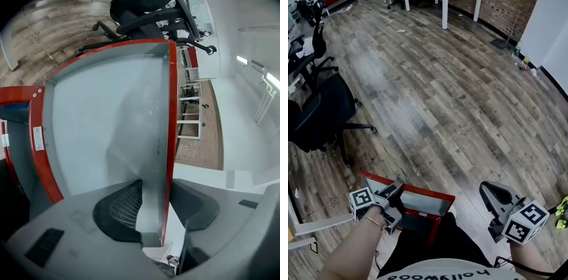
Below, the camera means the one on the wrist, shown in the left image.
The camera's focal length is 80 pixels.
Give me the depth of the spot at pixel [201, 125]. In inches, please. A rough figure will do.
Depth: 70 inches.
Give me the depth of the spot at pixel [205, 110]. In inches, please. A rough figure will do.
Depth: 100 inches.
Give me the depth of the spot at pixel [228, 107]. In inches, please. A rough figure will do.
Depth: 76 inches.
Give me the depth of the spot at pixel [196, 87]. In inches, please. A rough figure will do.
Depth: 95 inches.
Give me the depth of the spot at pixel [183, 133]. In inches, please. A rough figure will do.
Depth: 101 inches.
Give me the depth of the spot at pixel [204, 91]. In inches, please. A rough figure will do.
Depth: 121 inches.
